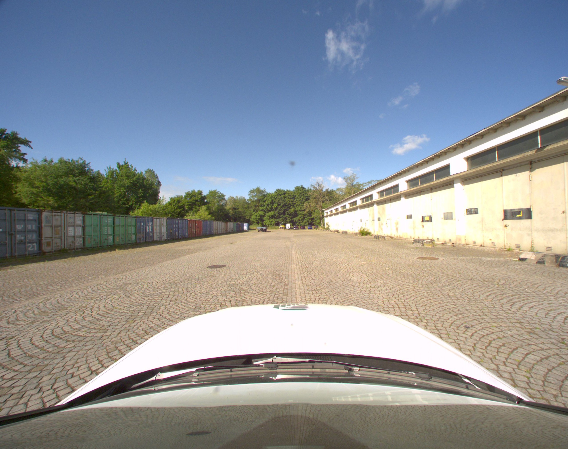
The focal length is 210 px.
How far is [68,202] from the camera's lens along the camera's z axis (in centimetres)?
3285

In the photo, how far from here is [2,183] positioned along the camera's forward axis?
26213 mm

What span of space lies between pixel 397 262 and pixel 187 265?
8.21 m

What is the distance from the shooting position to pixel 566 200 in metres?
7.49

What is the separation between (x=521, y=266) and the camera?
6.07 m

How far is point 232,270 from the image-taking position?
24.7ft

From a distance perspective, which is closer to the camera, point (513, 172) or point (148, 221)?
point (513, 172)

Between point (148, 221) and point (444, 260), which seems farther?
point (148, 221)

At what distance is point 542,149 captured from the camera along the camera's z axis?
7.80 meters

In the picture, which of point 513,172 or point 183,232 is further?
point 183,232

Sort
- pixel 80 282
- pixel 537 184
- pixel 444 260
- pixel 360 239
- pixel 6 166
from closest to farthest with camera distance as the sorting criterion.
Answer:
pixel 80 282
pixel 444 260
pixel 537 184
pixel 360 239
pixel 6 166

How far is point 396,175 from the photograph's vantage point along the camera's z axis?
18.9 m

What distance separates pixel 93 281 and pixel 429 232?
18175 mm

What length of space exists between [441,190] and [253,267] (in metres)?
13.1

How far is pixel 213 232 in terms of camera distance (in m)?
39.2

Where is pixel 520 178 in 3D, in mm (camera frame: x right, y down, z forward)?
(9808, -1867, 8954)

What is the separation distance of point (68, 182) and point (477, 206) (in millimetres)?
47964

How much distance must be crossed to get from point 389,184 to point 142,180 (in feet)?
171

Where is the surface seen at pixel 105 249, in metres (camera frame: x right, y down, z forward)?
(-13.41, 1.90, 15.65)

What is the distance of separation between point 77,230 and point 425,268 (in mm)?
19435

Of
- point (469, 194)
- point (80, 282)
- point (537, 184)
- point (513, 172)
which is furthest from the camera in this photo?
point (469, 194)

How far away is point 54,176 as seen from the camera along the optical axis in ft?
124

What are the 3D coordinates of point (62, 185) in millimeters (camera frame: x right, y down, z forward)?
(-32469, -5357, 30615)
